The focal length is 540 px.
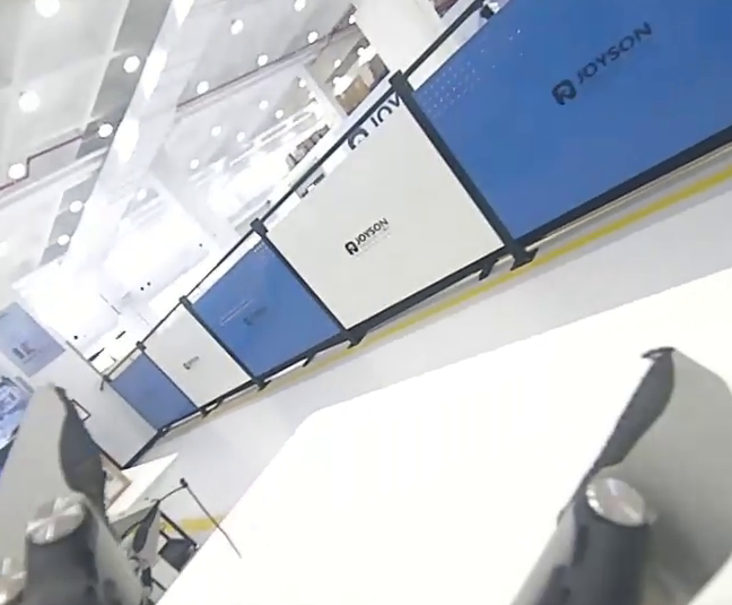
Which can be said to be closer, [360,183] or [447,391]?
[447,391]

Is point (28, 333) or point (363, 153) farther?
point (28, 333)

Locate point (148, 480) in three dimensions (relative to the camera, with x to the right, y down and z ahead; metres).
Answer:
(-0.715, 0.598, 1.591)

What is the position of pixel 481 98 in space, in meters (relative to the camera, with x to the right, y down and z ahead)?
(0.527, -0.888, 2.451)

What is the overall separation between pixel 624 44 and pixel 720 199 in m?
0.703

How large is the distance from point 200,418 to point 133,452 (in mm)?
986

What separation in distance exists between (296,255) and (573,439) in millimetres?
3047

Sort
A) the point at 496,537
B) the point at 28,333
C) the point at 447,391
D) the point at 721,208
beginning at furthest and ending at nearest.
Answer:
the point at 28,333 > the point at 721,208 > the point at 447,391 > the point at 496,537

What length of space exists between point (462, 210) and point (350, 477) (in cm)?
231.5

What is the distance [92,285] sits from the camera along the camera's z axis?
6073mm

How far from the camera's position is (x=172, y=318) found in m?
4.229

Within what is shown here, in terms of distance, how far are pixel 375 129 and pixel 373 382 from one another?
130.1cm

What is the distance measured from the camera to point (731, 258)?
63.37 inches

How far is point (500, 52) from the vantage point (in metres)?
2.326

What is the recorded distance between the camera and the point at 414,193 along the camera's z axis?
111.30 inches

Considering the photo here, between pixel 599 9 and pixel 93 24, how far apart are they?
649.1 cm

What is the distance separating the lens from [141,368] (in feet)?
15.777

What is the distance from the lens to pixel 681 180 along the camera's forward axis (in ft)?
7.351

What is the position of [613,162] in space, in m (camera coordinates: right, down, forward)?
(1.079, -0.580, 2.353)

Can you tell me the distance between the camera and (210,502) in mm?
2775

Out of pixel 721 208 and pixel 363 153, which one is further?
pixel 363 153

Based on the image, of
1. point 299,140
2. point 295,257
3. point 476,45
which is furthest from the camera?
point 299,140

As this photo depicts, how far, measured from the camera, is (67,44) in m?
6.445
